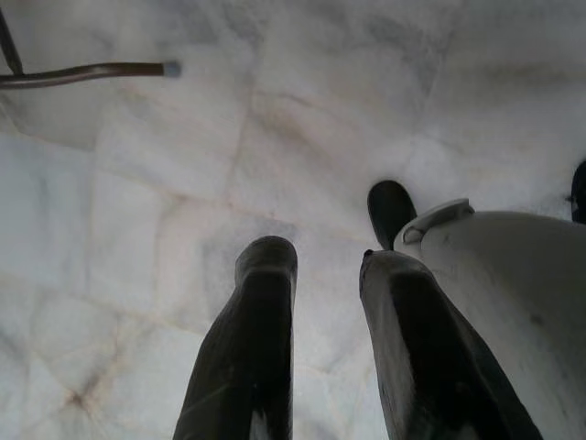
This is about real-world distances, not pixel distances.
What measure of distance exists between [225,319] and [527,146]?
65.6 centimetres

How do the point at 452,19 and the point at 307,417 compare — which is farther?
the point at 307,417

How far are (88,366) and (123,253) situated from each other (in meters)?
0.272

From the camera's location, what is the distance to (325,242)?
0.658 meters

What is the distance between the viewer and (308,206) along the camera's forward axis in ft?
2.151

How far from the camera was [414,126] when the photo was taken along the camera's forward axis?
2.002 ft

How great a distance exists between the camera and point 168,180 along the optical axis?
0.695m

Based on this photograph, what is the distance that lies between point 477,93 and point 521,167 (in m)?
0.138

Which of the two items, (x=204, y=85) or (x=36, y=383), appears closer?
(x=204, y=85)

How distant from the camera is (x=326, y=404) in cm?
69.5

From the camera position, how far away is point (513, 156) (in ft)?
1.942

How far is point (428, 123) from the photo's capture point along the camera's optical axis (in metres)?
0.606

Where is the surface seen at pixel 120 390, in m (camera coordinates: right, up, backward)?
(-0.374, -0.361, -0.782)

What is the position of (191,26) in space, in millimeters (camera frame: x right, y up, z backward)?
(-186, 344, -652)

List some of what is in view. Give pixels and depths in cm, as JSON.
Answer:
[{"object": "pale tiled floor", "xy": [138, 183], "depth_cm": 70.8}]

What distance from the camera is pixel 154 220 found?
2.333ft

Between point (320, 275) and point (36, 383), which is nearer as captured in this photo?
point (320, 275)

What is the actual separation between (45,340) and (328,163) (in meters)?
0.722
